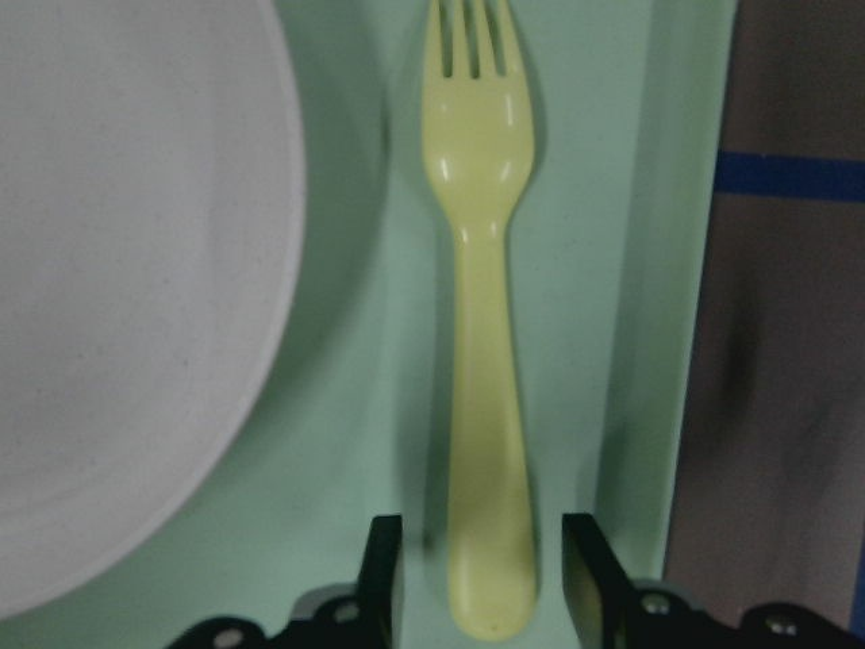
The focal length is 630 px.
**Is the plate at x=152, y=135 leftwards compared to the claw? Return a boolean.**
true

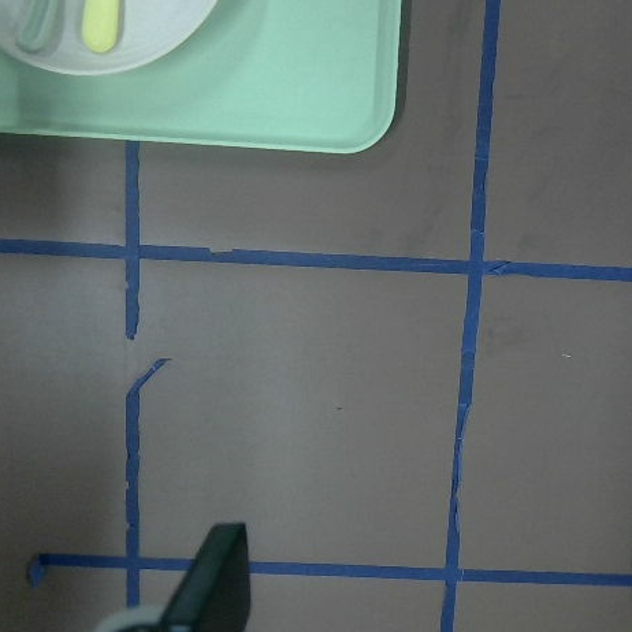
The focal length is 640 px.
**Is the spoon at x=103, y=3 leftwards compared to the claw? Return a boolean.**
true

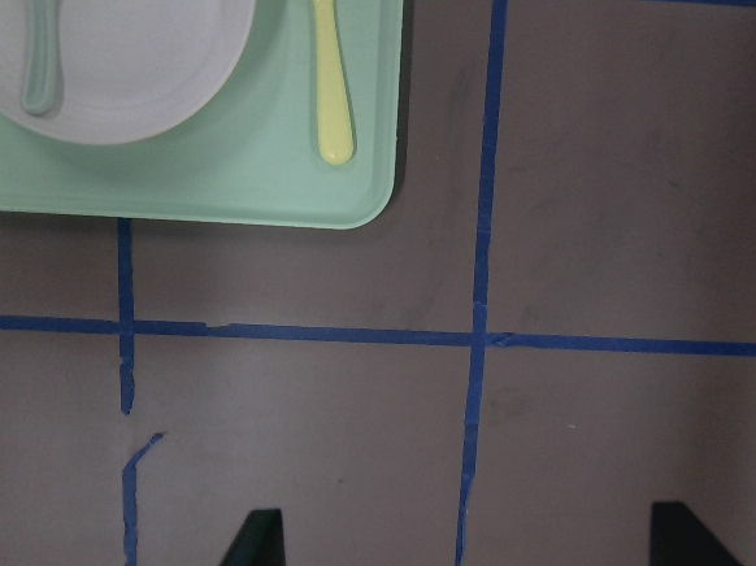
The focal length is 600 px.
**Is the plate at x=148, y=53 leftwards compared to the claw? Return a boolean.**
true

